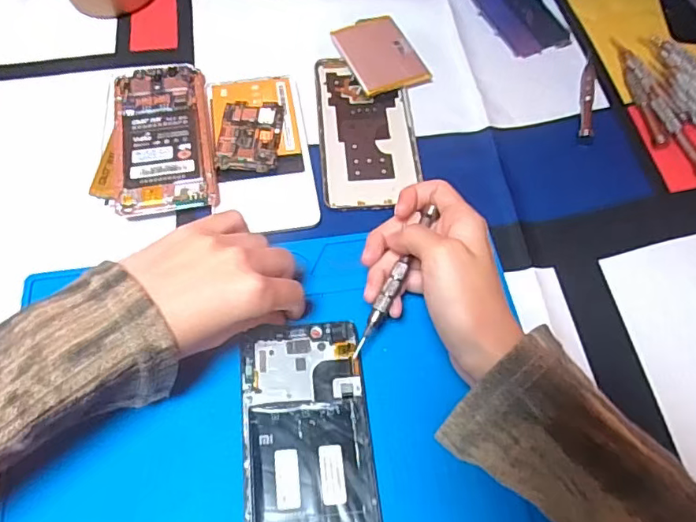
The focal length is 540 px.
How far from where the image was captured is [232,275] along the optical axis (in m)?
0.268

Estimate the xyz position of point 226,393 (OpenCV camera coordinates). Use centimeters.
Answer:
(-7.3, 7.9, 31.9)

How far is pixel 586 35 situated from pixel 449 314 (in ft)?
1.136

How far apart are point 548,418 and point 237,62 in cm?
36.8

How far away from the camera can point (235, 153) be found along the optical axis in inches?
15.83

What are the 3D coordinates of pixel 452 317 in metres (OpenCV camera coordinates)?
(0.053, 0.029, 0.278)

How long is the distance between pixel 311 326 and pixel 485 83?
260mm

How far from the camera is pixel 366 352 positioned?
1.122ft

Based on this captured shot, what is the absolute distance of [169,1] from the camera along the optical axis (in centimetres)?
49.6

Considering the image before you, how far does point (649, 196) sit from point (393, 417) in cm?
25.8

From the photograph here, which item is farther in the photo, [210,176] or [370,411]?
[210,176]

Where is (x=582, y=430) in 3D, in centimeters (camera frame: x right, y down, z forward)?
(11.0, 8.0, 26.0)

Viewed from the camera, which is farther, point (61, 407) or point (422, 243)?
point (422, 243)

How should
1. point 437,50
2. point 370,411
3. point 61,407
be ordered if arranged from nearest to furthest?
point 61,407
point 370,411
point 437,50

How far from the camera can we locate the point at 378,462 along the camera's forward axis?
0.310m

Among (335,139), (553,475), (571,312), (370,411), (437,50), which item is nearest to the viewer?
(553,475)

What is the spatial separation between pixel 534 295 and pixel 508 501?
0.131 metres

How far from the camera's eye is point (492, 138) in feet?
1.405

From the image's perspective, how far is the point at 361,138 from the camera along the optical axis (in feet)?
1.392

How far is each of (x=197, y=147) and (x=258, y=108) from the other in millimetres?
62

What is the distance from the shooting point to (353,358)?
32.6 centimetres

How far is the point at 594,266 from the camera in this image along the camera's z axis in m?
0.380

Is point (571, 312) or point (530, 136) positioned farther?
point (530, 136)
